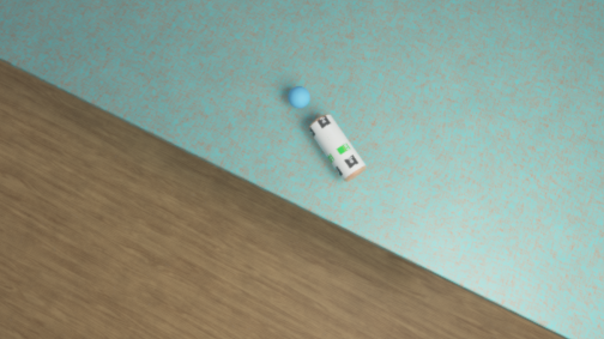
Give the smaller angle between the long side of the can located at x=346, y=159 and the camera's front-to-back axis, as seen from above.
Roughly 37°.

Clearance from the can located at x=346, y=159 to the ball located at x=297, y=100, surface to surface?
Roughly 0.04 metres.

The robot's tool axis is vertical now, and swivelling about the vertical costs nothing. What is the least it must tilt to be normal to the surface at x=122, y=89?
Roughly 0°.

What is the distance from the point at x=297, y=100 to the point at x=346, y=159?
Roughly 0.16 metres.

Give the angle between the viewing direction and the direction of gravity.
Roughly 14°.

